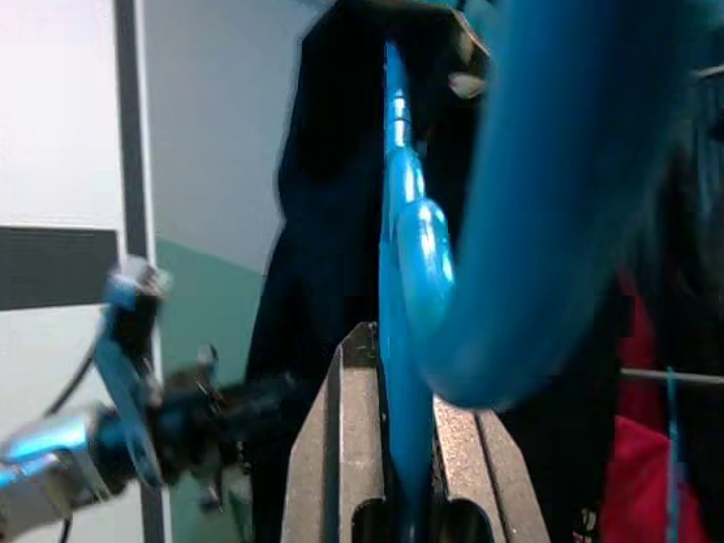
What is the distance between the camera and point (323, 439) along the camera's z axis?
7.4 centimetres

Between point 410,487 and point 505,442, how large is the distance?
0.050 ft

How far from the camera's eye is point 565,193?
6.0 centimetres

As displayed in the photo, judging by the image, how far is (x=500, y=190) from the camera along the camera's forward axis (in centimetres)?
6.2

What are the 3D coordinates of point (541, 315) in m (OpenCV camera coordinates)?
(0.021, 0.005, 0.063)

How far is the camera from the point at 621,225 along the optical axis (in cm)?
6.3

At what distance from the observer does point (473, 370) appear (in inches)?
2.60

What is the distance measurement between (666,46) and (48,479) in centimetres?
37.2

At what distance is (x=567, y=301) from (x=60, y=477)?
351 millimetres

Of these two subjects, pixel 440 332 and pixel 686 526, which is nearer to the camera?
pixel 440 332

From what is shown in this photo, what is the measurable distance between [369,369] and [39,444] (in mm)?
323

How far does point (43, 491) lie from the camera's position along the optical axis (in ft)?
1.03

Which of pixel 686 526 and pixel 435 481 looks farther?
pixel 686 526

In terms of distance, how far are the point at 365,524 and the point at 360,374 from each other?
2.2 cm

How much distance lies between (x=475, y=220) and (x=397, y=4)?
0.357 ft

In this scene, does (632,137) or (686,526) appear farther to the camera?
(686,526)

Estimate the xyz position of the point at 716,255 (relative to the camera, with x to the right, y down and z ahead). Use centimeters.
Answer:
(56.0, -2.5, 84.5)

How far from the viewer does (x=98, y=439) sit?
326 millimetres

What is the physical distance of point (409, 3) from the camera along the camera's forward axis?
0.486 feet

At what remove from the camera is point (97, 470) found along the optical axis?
321 millimetres

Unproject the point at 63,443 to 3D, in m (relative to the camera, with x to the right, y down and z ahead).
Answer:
(-0.185, 0.106, 0.318)
